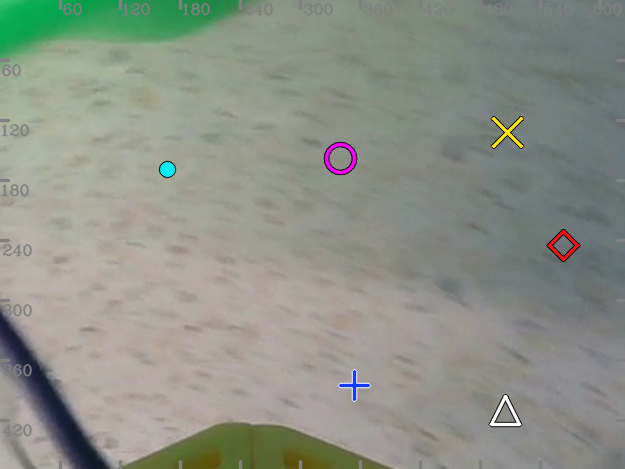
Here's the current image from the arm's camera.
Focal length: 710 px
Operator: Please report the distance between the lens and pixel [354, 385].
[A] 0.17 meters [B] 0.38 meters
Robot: [A] 0.17 meters
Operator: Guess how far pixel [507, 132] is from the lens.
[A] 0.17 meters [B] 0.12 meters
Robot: [A] 0.17 meters
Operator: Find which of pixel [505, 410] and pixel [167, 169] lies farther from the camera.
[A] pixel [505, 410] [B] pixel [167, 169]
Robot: [B] pixel [167, 169]
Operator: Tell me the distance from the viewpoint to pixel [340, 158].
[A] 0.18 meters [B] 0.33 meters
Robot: [A] 0.18 meters
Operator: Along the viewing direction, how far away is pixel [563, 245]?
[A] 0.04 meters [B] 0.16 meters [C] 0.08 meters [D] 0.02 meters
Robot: [B] 0.16 meters
